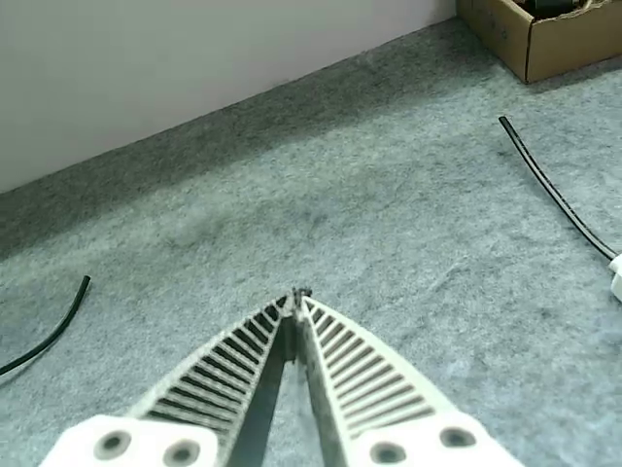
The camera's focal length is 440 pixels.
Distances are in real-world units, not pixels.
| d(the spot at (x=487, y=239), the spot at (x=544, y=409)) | 9.9 centimeters. |
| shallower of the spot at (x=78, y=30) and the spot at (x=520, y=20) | The spot at (x=520, y=20). |
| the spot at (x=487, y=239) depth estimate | 26.1 centimeters. |
